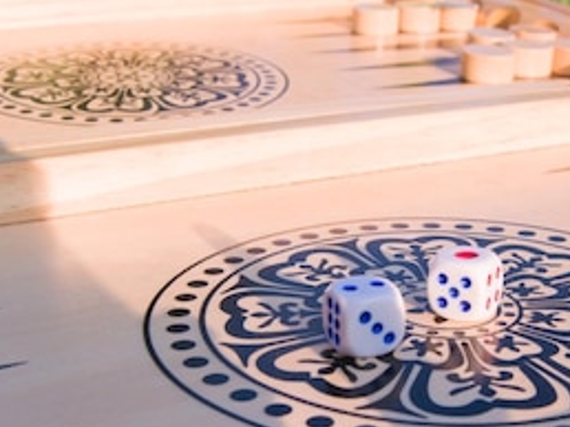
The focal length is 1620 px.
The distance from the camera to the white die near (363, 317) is 318 mm.
